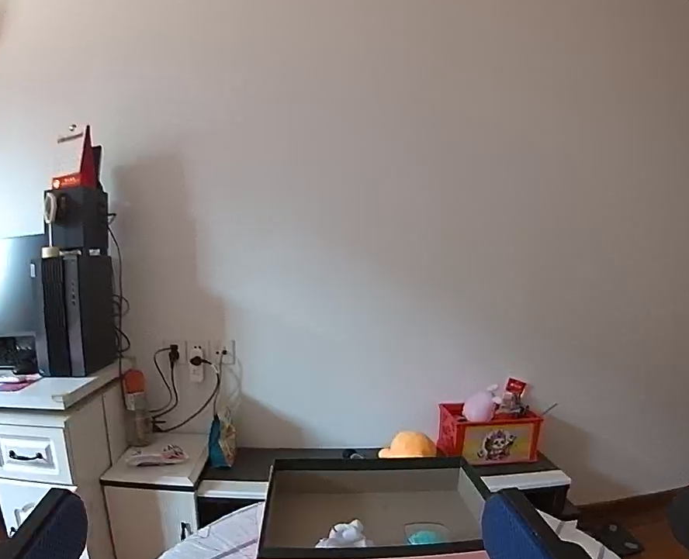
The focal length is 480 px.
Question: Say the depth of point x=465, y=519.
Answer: About 22.1 in.

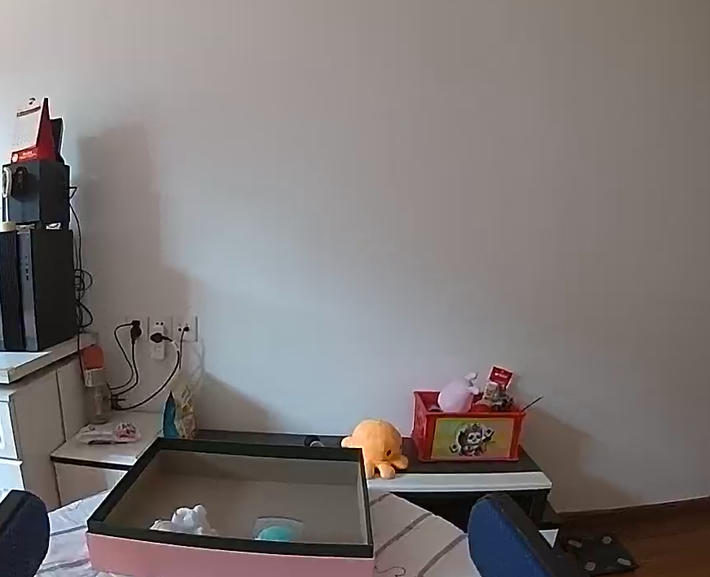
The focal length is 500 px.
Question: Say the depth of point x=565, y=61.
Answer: About 65.4 in.

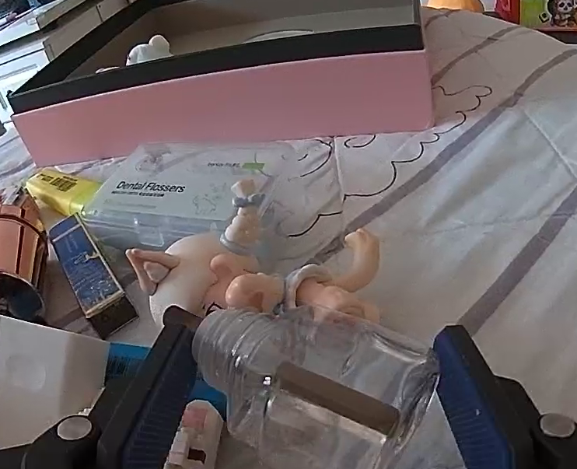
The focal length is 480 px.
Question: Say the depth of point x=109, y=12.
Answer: About 48.5 in.

